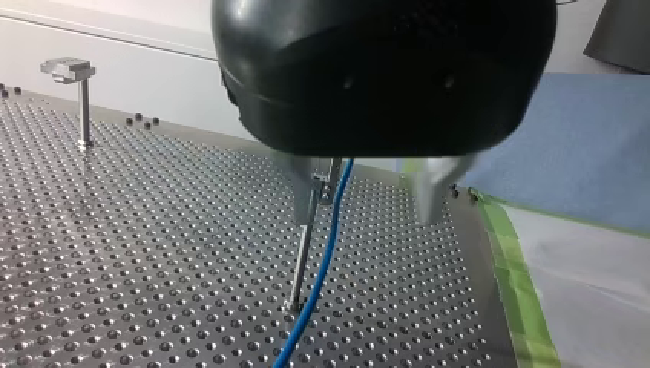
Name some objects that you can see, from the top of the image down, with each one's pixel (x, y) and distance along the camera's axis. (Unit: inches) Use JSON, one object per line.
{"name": "metal clamp", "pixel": [69, 69], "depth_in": 22.0}
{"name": "metal post", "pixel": [85, 141], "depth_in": 25.1}
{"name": "metal post", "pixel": [293, 302], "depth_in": 16.0}
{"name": "green tape", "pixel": [534, 347], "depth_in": 16.7}

